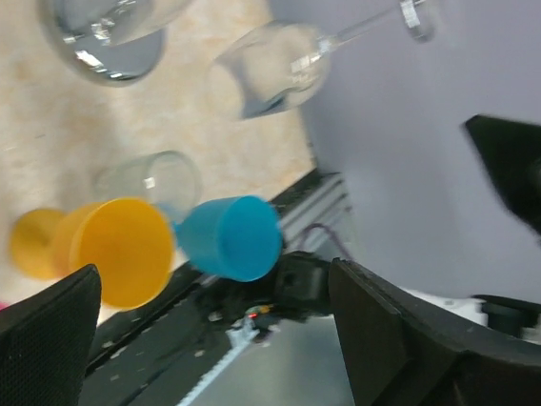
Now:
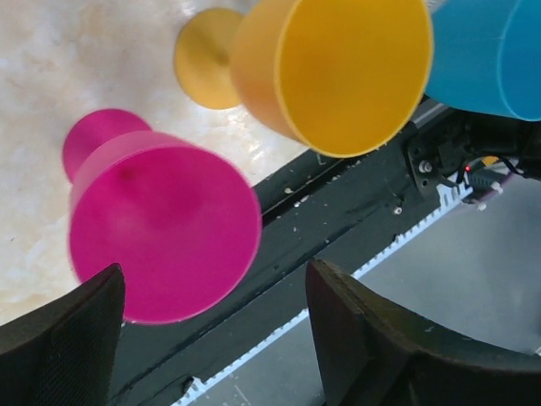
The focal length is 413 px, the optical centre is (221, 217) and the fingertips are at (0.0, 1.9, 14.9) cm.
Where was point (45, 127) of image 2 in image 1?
out of view
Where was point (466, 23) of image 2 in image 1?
[198, 226]
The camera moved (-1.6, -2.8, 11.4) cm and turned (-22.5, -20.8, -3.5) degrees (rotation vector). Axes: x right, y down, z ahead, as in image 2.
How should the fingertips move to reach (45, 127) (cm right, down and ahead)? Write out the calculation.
Same point in image 1: out of view, so can't triangulate
Depth by eye ≈ 29.2 cm
Right of the camera = (x − centre x) × depth / focal length = (45 − 221) × 29.2 / 413 = -12.4 cm
Down from the camera = (y − centre y) × depth / focal length = (127 − 217) × 29.2 / 413 = -6.4 cm
From the fingertips = (right, down, depth) − fingertips = (-12.4, -6.4, 29.2) − (0.0, 1.9, 14.9) = (-12.4, -8.3, 14.3) cm
If I closed now, would that point be between the fingertips? no
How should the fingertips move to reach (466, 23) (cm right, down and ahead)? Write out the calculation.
Same point in image 1: (198, 226)
Lens distortion: small
Without the rotation = (198, 226) rotated by (22.5, 20.8, 3.5) degrees = (363, 54)
Shift in x = 363 − 466 = -103 px
Pixels from centre = 363 − 221 = 142 px
Depth = (focal length × move right − pixels from centre × move ahead) / shift = (413 × (-1.6) − 142 × 11.4) / (-103) = (-660.8 − 1618.8) / (-103) = -2279.6 / (-103) = 22.1 cm
Right of the camera ≈ 13.3 cm
Down from the camera ≈ -10.5 cm
From the fingertips = (right, down, depth) − fingertips = (13.3, -10.5, 22.1) − (0.0, 1.9, 14.9) = (13.3, -12.4, 7.2) cm
If I closed now, would that point be between the fingertips? no
